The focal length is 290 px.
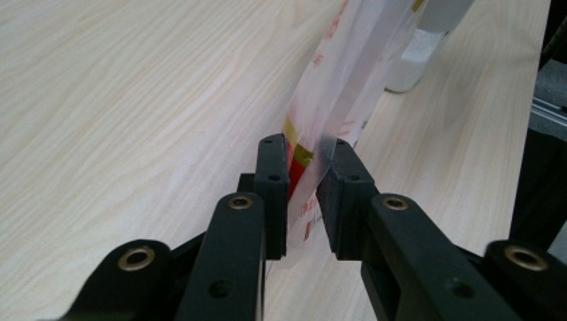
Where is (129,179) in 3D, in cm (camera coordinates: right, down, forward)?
(-11.3, 1.4, 21.2)

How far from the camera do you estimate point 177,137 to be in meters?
0.232

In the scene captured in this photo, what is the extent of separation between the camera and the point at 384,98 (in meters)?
0.266

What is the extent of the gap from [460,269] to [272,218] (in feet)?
0.155

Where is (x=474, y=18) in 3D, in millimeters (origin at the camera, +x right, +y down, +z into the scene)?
(224, -168, 338)

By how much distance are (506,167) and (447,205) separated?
70 millimetres

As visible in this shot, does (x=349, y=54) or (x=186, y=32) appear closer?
(x=349, y=54)

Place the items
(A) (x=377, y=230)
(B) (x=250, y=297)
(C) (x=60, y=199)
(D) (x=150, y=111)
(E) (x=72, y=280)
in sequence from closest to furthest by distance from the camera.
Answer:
1. (B) (x=250, y=297)
2. (A) (x=377, y=230)
3. (E) (x=72, y=280)
4. (C) (x=60, y=199)
5. (D) (x=150, y=111)

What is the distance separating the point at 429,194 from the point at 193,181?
179 mm

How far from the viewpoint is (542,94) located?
116.7 centimetres

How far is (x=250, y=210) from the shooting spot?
0.072 m

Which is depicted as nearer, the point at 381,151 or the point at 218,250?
the point at 218,250

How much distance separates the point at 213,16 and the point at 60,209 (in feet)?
0.759

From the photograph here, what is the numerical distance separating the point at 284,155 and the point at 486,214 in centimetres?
19.7

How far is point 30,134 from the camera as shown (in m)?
0.225

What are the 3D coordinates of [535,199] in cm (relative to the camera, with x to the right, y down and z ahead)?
(26.6, 4.1, 30.4)

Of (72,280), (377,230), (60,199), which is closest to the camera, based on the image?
(377,230)

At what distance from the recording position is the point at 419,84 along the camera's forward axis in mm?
278

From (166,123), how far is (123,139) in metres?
0.034

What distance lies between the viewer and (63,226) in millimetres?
193

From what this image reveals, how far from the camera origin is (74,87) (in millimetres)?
250

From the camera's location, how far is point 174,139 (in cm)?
23.1

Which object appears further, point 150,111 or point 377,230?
point 150,111
